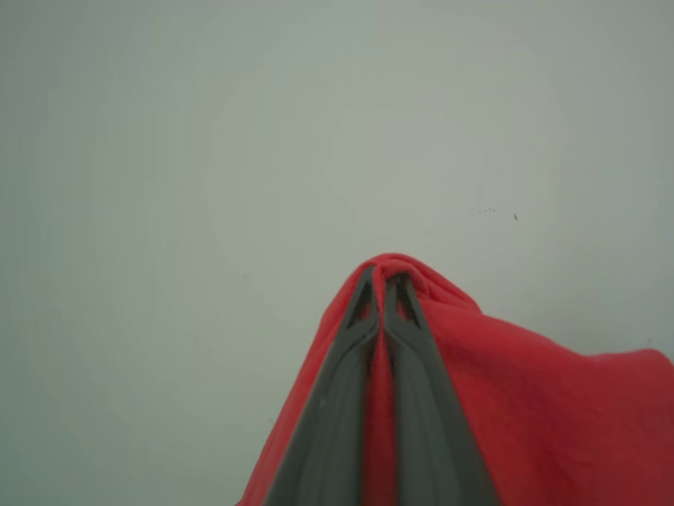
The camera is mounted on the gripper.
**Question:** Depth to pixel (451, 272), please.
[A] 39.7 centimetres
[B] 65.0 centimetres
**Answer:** A

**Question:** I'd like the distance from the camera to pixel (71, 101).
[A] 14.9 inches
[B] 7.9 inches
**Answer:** A

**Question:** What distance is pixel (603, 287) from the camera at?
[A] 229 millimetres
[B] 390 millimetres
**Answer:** B

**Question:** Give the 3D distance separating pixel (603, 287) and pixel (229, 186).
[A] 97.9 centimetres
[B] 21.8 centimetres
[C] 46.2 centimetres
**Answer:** C

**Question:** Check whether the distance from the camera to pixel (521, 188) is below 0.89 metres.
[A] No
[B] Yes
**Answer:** B

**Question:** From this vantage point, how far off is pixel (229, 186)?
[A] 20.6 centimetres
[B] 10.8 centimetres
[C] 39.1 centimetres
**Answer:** C

